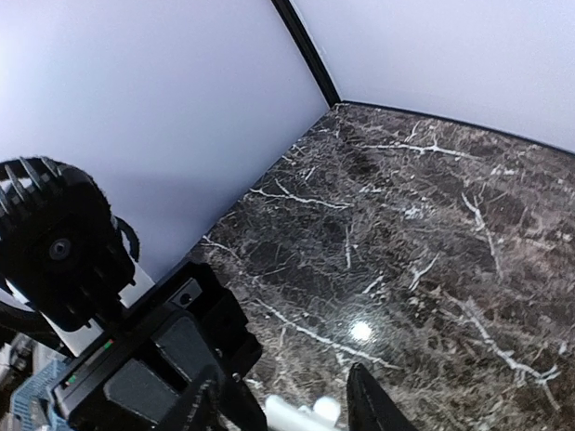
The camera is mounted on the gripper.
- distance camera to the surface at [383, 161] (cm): 62
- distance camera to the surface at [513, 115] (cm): 48
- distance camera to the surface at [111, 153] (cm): 59
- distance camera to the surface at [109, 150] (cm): 58
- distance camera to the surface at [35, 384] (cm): 59
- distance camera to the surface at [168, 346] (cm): 11
